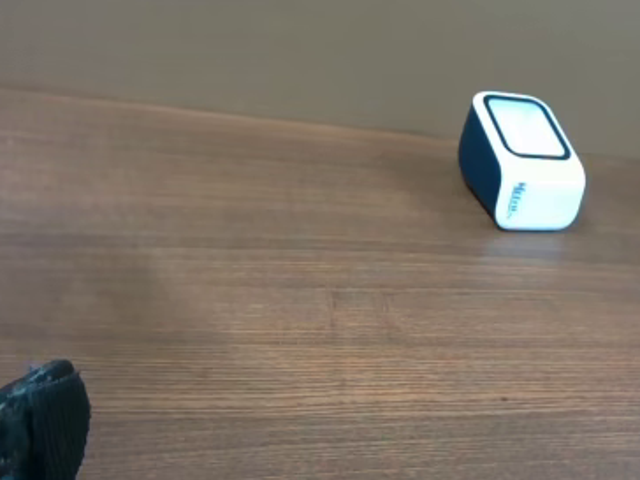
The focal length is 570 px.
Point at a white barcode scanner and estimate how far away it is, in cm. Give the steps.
Position in the image: (519, 162)
Opposite edges: (459, 160), (579, 160)
Size in pixels = 579 − 459 = 120 px
Physical size ≈ 11.2 cm
Distance = focal length × physical size / size in pixels = 570 × 11.2 / 120 = 53.2 cm
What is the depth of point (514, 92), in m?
0.667
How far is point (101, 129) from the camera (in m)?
0.531
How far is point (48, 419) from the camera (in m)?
0.082
